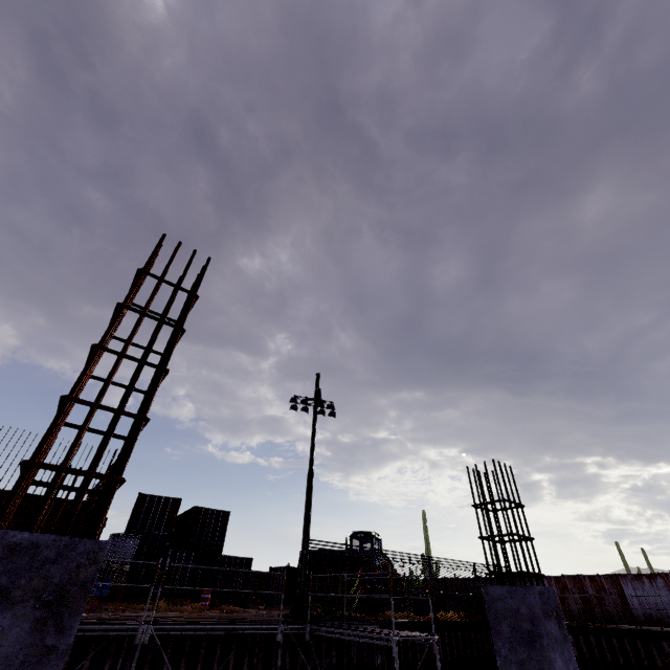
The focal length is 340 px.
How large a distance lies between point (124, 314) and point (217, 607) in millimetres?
20732

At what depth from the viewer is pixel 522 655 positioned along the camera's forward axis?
3672mm

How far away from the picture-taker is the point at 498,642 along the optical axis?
3895mm

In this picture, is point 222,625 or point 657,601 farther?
point 657,601

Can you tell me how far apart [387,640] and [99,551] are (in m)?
16.9

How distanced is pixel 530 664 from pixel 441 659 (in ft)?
51.7

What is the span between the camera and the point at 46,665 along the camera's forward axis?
1.53 metres

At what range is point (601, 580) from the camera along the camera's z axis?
19438mm

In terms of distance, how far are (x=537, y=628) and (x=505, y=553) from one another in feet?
2.44

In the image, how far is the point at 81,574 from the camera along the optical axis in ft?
5.68

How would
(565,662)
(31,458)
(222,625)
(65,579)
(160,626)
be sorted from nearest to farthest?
(65,579)
(31,458)
(565,662)
(160,626)
(222,625)

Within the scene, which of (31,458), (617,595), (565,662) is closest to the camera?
(31,458)

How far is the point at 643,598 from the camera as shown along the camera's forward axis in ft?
58.6

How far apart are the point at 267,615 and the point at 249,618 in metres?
3.75

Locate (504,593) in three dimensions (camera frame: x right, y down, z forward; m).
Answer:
(2.04, 3.12, 4.05)

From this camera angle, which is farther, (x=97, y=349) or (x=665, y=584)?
(x=665, y=584)

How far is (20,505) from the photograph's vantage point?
41.8 feet

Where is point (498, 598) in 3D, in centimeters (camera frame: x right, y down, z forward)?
(199, 320, 407)

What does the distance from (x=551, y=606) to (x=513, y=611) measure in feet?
1.55

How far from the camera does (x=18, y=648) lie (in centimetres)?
150

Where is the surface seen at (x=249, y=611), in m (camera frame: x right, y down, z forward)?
(-4.24, 13.77, 16.66)

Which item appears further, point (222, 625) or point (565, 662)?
point (222, 625)

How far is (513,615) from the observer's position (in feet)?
12.8
